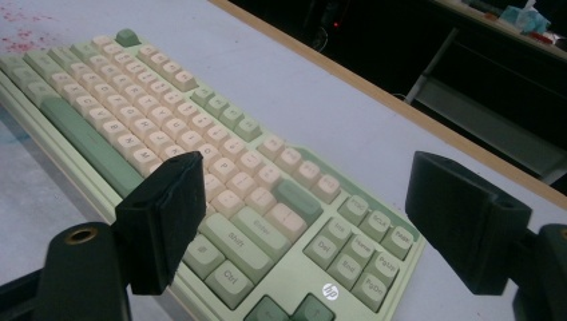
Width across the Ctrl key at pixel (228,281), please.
Roughly 2.1 centimetres
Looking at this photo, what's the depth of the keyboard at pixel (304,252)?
Roughly 19.1 centimetres
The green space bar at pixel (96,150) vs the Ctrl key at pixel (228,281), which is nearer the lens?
The Ctrl key
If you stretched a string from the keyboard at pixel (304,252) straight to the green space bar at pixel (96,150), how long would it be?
Roughly 15.8 centimetres
